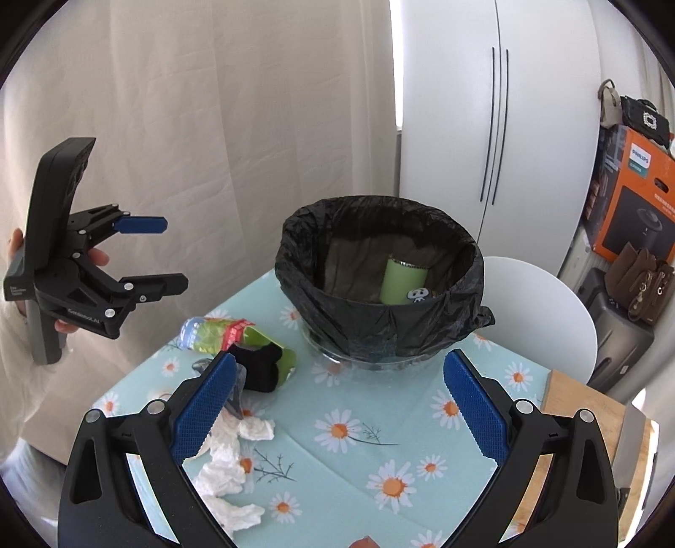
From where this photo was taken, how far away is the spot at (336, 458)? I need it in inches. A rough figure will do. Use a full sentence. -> The picture puts the spot at (336, 458) at a depth of 10 inches.
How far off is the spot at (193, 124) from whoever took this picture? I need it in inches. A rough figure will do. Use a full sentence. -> Along the camera's viewing axis, the spot at (193, 124) is 18 inches out.
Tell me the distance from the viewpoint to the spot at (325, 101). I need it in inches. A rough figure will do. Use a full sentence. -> In camera coordinates, the spot at (325, 101) has a depth of 29 inches.
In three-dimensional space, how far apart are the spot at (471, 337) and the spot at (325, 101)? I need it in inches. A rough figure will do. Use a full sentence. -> From the spot at (471, 337) to the spot at (325, 101) it is 32 inches.
